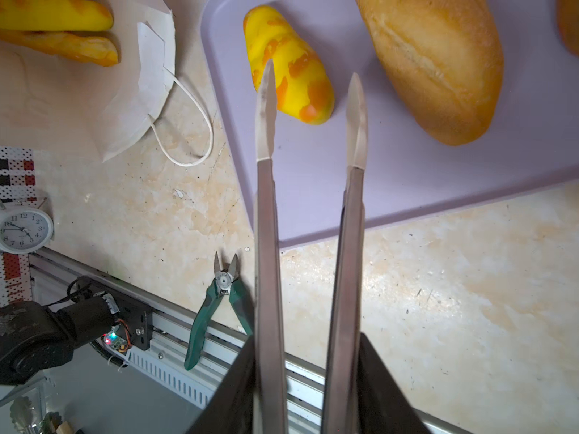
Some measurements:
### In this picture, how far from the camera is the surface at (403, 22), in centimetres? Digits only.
15

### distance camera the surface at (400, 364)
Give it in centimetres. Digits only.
23

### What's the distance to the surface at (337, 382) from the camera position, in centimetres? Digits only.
7

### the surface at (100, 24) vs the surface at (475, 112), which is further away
surface at (100, 24)

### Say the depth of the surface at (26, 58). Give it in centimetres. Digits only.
31

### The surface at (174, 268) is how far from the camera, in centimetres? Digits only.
37

